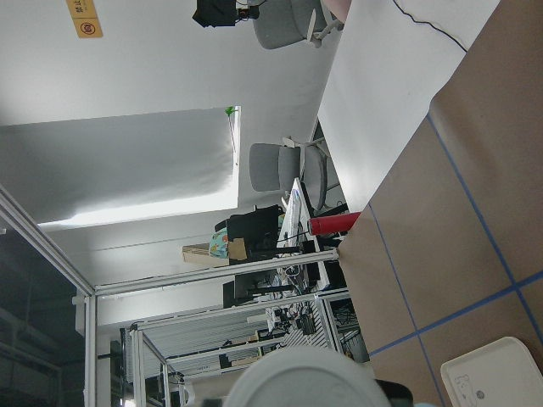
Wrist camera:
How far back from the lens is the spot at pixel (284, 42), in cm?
Roughly 233.7 centimeters.
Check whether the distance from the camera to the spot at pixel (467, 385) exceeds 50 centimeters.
yes
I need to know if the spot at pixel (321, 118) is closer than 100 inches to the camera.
yes
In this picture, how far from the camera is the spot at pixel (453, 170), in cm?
That's 80.8 centimeters.
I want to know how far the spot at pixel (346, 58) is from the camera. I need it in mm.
Looks like 1484 millimeters.
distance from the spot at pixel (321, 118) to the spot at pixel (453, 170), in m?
Somewhere around 1.075 meters.
